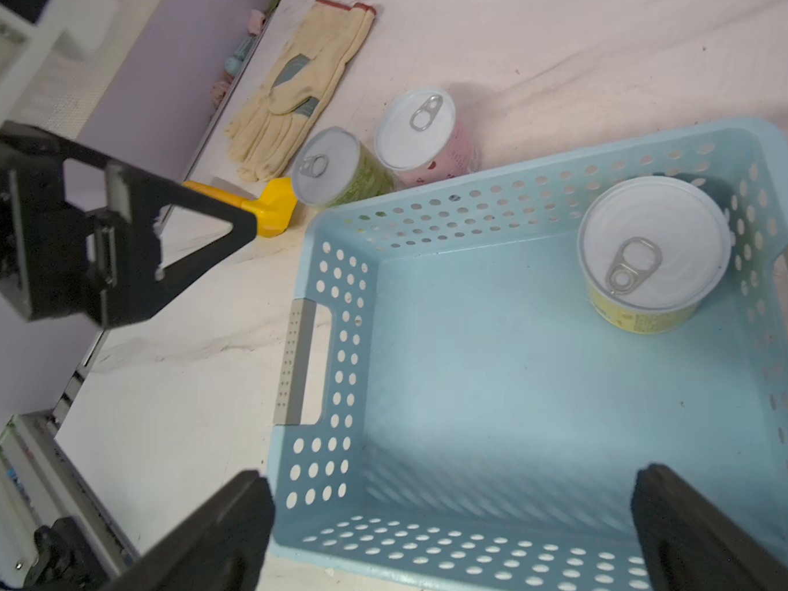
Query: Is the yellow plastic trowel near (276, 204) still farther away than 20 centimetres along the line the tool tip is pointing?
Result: yep
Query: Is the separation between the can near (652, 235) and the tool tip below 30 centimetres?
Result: yep
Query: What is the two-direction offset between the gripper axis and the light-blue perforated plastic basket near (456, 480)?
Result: Move 0.5 centimetres right and 16.3 centimetres down.
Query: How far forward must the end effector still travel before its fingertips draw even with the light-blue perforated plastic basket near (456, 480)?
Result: 12.2 centimetres more.
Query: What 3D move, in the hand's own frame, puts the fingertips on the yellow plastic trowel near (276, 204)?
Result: Shift 20.2 centimetres left, 5.2 centimetres down and 36.7 centimetres forward.
